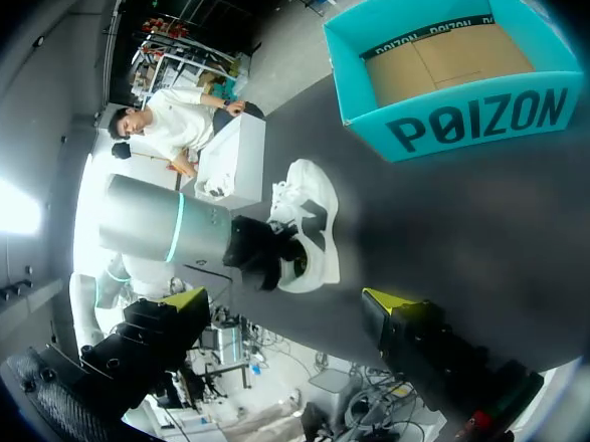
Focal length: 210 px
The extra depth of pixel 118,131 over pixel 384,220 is 54.6 centimetres.
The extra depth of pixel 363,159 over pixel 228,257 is 10.1 centimetres.
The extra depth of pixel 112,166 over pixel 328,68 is 181.8 centimetres.
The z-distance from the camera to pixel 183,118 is 119.0 centimetres.
